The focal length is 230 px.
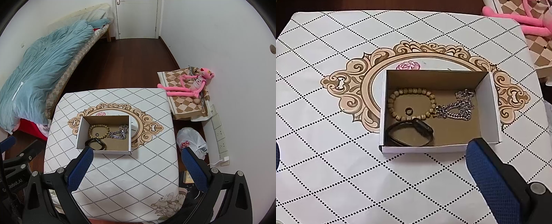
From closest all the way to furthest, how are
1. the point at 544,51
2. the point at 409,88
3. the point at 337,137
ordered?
1. the point at 337,137
2. the point at 409,88
3. the point at 544,51

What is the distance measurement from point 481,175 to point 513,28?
0.50m

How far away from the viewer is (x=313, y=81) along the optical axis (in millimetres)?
398

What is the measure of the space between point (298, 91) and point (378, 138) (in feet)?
0.57

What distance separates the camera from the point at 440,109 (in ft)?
1.33

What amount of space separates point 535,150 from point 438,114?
21.0 cm

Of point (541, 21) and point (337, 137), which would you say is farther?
point (541, 21)

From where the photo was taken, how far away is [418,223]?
342mm

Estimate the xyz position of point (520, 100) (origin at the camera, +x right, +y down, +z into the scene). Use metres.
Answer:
(0.217, -0.015, 0.433)

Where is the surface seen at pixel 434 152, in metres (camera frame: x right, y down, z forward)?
(0.034, 0.066, 0.373)

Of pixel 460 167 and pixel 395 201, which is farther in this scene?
pixel 460 167

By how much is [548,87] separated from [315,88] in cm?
94.2

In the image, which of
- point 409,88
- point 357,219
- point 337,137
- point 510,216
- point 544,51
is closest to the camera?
point 510,216

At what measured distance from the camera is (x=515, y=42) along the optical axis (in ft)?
1.58

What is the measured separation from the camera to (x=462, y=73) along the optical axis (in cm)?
36.6

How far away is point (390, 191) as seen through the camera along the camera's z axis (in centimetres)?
35.4

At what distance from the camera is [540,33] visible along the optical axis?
777 mm

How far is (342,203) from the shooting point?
0.34 metres

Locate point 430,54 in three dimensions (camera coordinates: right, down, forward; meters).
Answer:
(0.034, -0.112, 0.445)

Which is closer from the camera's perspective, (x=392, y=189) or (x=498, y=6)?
(x=392, y=189)

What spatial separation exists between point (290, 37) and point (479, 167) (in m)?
0.47

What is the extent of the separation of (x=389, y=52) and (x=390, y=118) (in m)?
0.13

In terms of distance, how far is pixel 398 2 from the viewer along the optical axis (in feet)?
3.47
